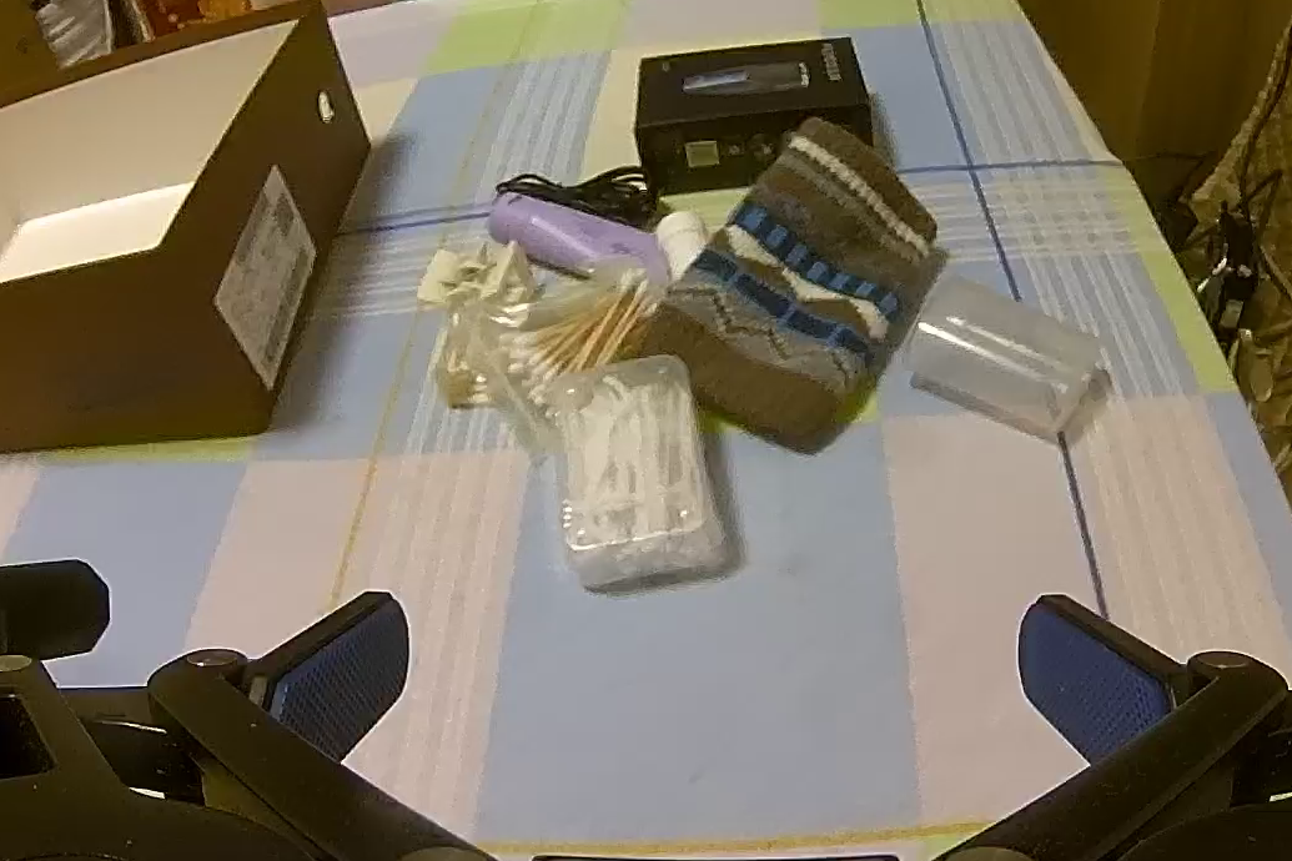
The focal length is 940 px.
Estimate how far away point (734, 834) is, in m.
0.28
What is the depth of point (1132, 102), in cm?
98.1
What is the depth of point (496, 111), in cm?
59.3
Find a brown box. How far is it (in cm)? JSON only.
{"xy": [75, 317], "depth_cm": 35.5}
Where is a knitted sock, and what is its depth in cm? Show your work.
Location: (782, 317)
Endpoints: (724, 226), (885, 355)
Span in pixels = √((885 − 724)² + (355 − 226)²) = 206 px
Physical span ≈ 9.0 cm
Depth = focal length × physical span / span in pixels = 940 × 9.0 / 206 = 41.1 cm
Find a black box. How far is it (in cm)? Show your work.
Location: (713, 114)
Endpoints: (635, 128), (869, 101)
Span in pixels = √((869 − 635)² + (128 − 101)²) = 236 px
Physical span ≈ 12.5 cm
Depth = focal length × physical span / span in pixels = 940 × 12.5 / 236 = 49.8 cm
